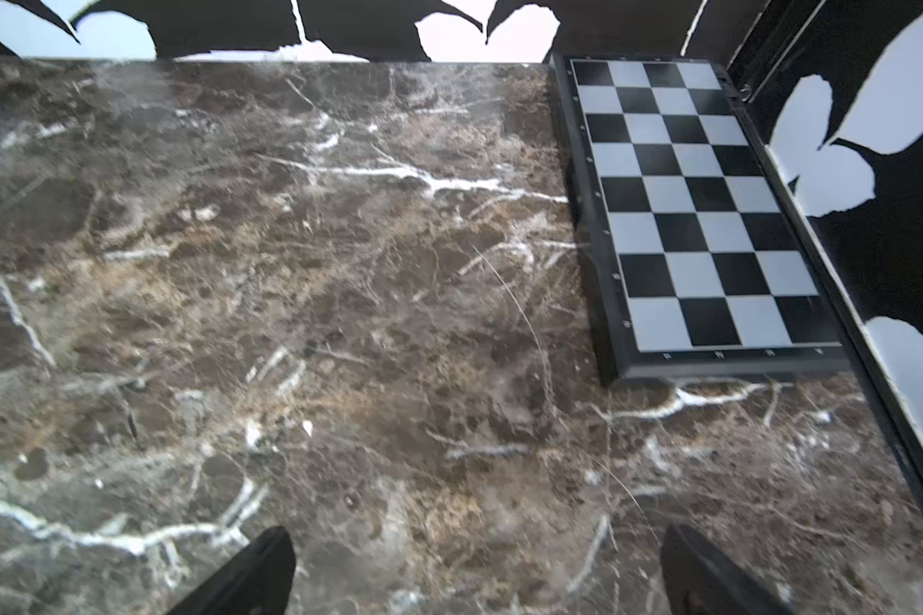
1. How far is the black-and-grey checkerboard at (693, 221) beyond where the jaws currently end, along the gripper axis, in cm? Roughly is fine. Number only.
20
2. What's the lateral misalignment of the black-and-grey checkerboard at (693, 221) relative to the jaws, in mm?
154 right
